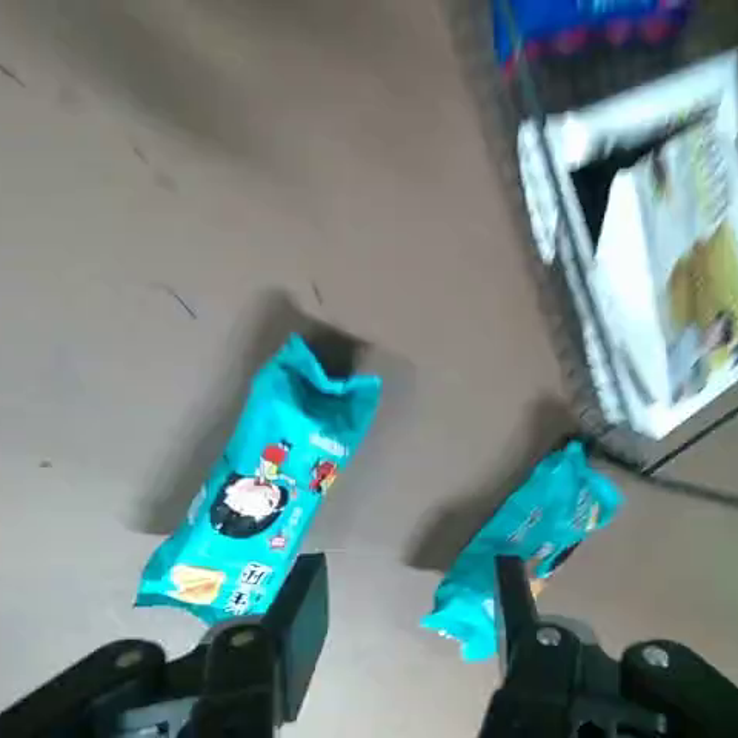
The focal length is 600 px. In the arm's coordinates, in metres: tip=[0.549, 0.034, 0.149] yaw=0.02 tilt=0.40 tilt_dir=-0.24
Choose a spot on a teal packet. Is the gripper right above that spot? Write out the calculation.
Teal packet: at (223, 565)
Where the gripper would land: (333, 453)
Error right in the image ≈ -0.048 m
Error up in the image ≈ -0.040 m
Image right, in the arm's axes = (cos(yaw), sin(yaw)) = (cos(0.02), sin(0.02)) = (1.000, 0.020)
Image up, in the arm's axes = (-sin(yaw), cos(yaw)) = (-0.020, 1.000)
Move = error right · image right + error up · image up = -0.048 · (1.000, 0.020) + (-0.040) · (-0.020, 1.000) = (-0.047, -0.041) m
New position = tip + move = (0.549, 0.034) + (-0.047, -0.041) = (0.502, -0.007) m
Distance to move = √((-0.047)² + (-0.041)²) = 0.062 m
Lined up (within 0.02 m)? 0.062 ≥ 0.02, so no
